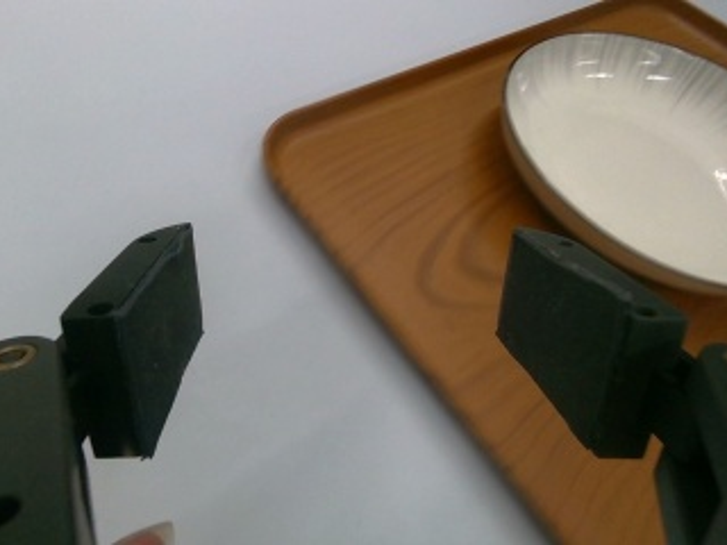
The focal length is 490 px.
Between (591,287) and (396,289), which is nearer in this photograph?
(591,287)

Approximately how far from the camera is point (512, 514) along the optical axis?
0.184m

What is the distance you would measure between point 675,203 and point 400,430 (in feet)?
0.700

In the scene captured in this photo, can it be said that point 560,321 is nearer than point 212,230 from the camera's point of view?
Yes

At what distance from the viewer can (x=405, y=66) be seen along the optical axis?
1.038 feet

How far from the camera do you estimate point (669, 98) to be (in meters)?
0.324

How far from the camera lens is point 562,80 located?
311 mm

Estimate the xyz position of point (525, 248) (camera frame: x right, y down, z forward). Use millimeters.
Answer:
(33, -5, 103)

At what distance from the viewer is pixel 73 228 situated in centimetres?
20.1

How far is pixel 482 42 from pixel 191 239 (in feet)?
1.021

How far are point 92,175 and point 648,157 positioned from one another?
0.310 metres

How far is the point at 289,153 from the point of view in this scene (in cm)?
25.3

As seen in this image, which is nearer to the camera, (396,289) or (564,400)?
(564,400)

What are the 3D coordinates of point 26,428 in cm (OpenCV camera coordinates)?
(-4.0, 1.9, 5.5)

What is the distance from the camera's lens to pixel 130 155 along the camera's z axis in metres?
0.234

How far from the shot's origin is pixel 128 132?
0.241 m

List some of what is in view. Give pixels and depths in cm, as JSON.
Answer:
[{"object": "wooden tray", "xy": [405, 248], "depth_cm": 23.7}]

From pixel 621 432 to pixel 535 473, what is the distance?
0.122 metres
